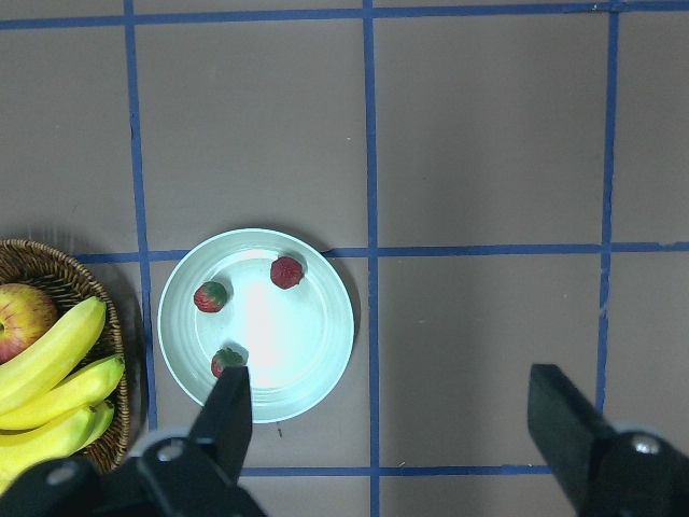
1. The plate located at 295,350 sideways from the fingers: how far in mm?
Just about 80 millimetres left.
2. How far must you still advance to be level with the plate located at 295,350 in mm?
345 millimetres forward.
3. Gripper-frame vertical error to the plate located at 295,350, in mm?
You'd move 133 millimetres down.
